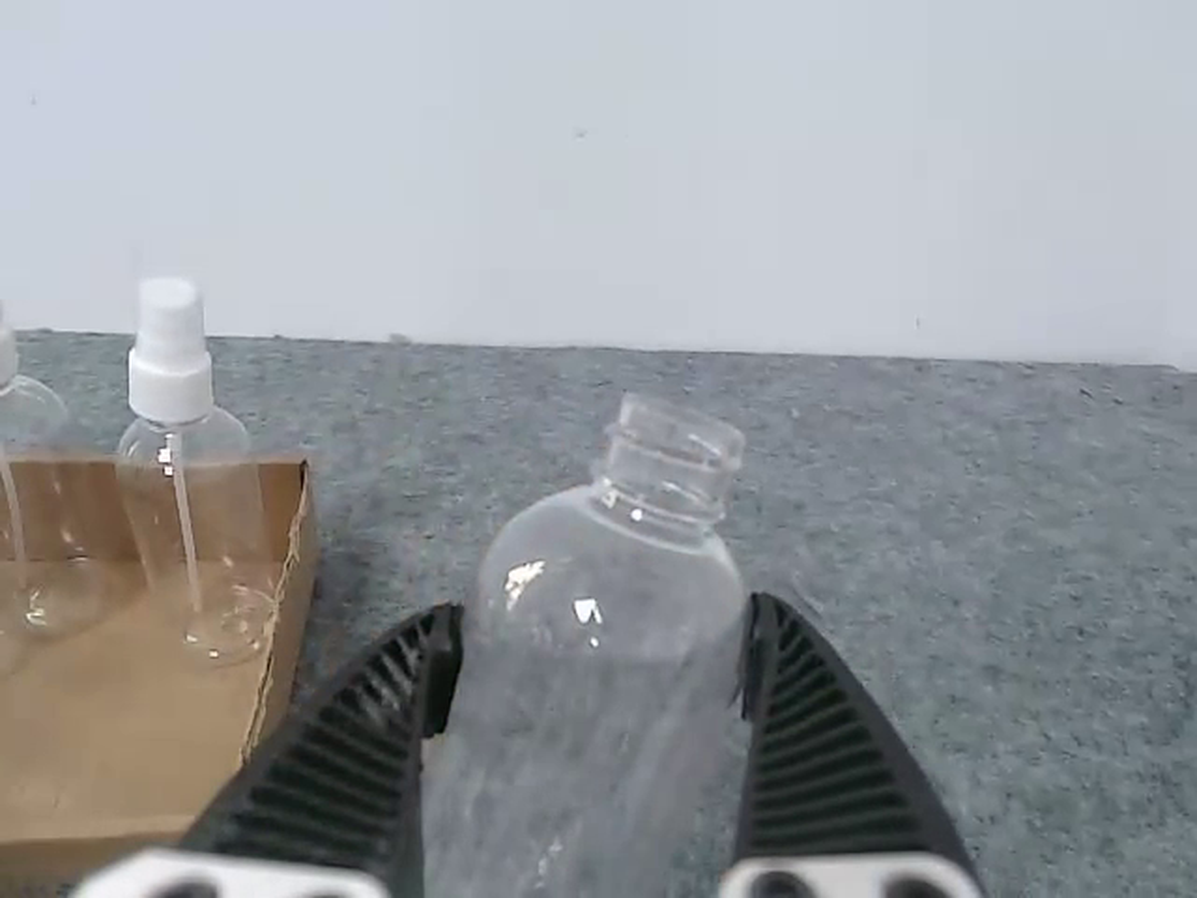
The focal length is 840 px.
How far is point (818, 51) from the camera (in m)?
0.445
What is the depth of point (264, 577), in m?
0.339
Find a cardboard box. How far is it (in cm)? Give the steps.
Pixel: (122, 738)
Edges: (12, 674), (290, 677)
Size in pixels = √((290 - 12)² + (677 - 674)²) = 278 px
Real size ≈ 10.5 cm
Depth = focal length · real size / size in pixels = 840 · 10.5 / 278 = 31.7 cm
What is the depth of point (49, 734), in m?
0.292
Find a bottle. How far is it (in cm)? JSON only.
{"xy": [184, 459], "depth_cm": 27.3}
